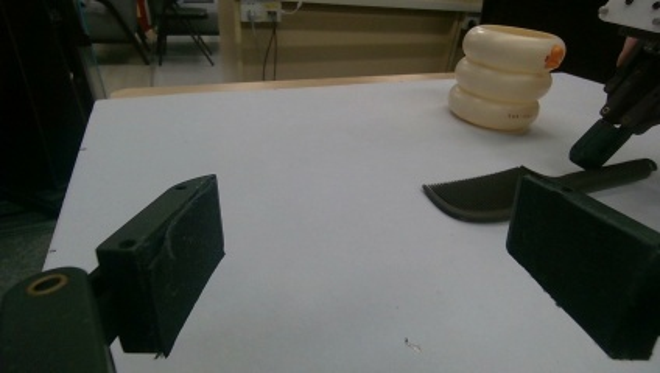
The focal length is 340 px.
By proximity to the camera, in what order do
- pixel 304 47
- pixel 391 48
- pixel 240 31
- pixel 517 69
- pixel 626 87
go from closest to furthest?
pixel 626 87
pixel 517 69
pixel 240 31
pixel 304 47
pixel 391 48

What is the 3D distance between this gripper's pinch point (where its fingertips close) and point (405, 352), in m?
0.082

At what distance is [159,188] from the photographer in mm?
242

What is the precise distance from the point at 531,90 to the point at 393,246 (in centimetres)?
26.5

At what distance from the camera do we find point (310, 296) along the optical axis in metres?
0.175

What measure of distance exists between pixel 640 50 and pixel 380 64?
5.280 ft

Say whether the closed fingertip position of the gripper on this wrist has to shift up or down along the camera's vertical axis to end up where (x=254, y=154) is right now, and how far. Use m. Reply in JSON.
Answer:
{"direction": "up", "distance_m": 0.036}

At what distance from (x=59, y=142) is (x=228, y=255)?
130.2cm

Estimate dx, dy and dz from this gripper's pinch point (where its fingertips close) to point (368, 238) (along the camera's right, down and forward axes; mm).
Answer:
(15, 26, 102)

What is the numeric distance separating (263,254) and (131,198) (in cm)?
10.8

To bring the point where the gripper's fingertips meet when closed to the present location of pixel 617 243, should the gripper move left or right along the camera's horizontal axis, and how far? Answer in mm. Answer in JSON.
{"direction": "right", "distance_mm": 50}

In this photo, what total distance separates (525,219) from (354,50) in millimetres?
1742

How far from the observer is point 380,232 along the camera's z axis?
0.222 meters

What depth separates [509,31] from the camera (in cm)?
39.6

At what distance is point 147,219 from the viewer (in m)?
0.073

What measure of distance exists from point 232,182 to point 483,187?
0.199 metres

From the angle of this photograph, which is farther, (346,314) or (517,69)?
(517,69)

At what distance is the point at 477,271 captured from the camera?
7.87 inches

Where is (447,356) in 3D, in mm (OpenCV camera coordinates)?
(54, 78, 153)

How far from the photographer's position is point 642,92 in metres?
0.269

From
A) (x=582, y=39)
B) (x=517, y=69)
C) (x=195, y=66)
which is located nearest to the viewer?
(x=517, y=69)

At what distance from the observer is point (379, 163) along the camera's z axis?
301mm

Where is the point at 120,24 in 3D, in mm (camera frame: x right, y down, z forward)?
(-1750, -1363, 2800)

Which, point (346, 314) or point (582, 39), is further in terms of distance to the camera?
point (582, 39)

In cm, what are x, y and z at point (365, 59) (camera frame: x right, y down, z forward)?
(18.1, -65.5, 173.9)

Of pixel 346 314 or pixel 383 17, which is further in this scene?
pixel 383 17

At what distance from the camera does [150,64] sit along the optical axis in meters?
2.924
